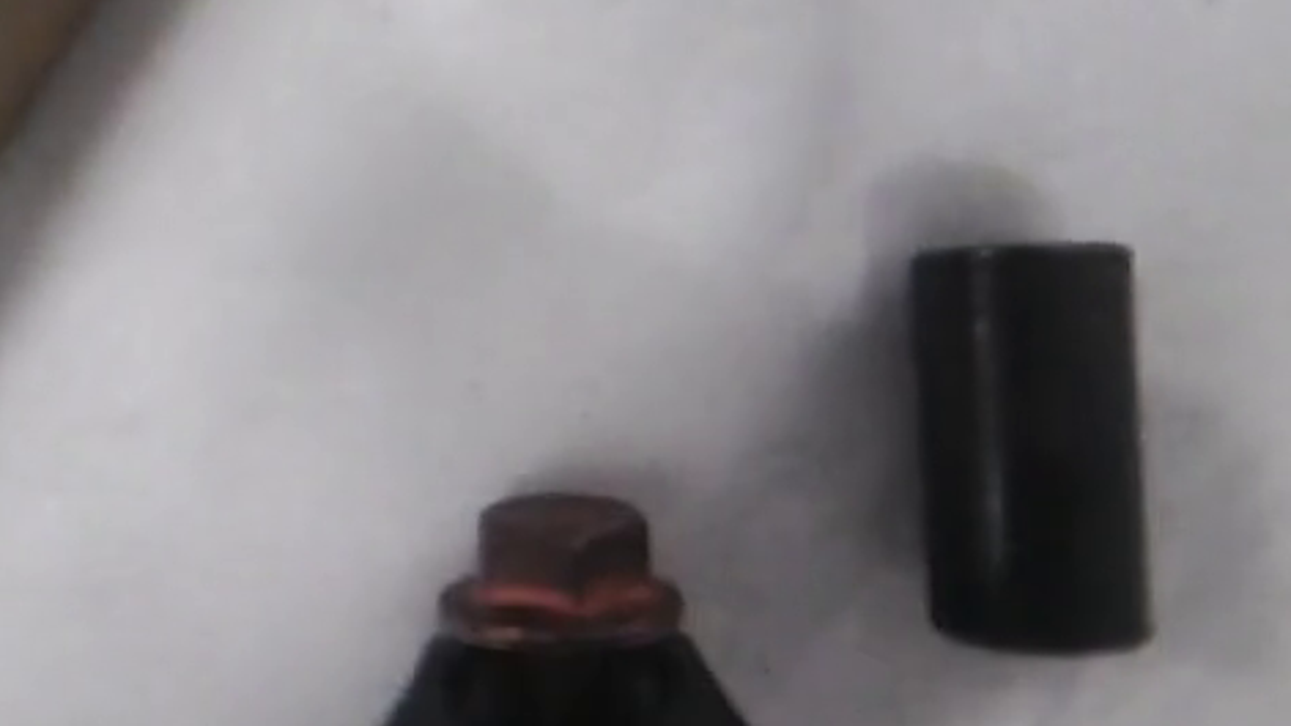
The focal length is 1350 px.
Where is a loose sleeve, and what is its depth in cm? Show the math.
Pixel: (1029, 442)
Edges: (1018, 245), (1040, 650)
Apparent size = √((1040 - 1018)² + (650 - 245)²) = 406 px
Real size ≈ 3.6 cm
Depth = focal length · real size / apparent size = 1350 · 3.6 / 406 = 12.0 cm
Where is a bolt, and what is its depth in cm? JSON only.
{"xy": [563, 568], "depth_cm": 10.8}
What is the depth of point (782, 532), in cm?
13.6
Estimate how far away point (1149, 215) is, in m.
0.133
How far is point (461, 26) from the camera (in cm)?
13.2
